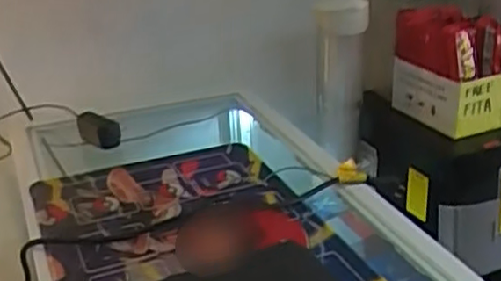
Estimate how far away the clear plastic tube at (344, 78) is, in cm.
113.8
